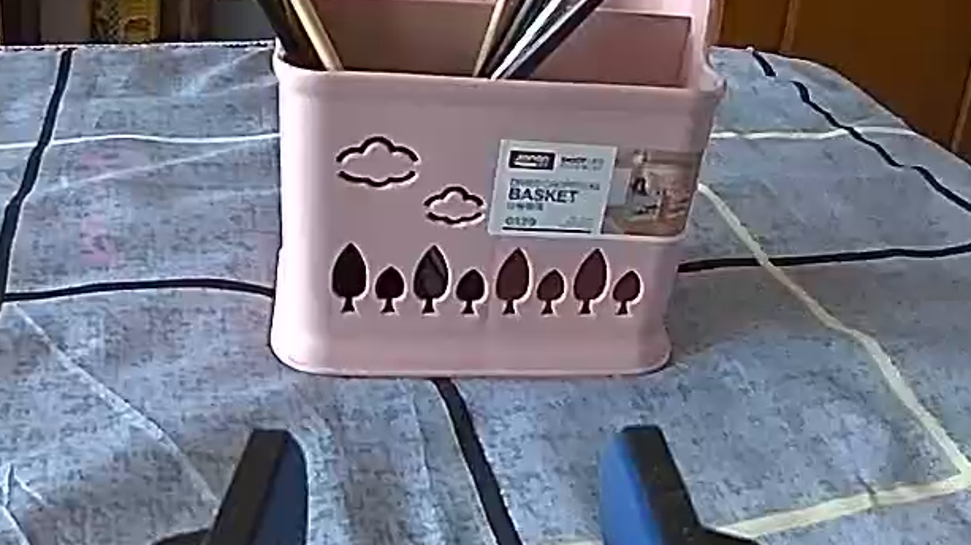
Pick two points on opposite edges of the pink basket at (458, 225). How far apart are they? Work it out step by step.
Physical size: about 13.7 cm
Edge pixels: (280, 144), (698, 161)
Apparent size = sqrt((698 - 280)^2 + (161 - 144)^2) = 418 px
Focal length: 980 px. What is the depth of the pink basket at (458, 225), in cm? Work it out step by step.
Depth = focal length * physical size / apparent size = 980 * 13.7 / 418 = 32.1 cm
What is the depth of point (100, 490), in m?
0.263
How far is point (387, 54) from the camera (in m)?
0.335
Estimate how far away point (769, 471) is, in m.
0.299
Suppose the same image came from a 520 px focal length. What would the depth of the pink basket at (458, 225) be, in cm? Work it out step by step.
Depth = focal length * physical size / apparent size = 520 * 13.7 / 418 = 17.0 cm
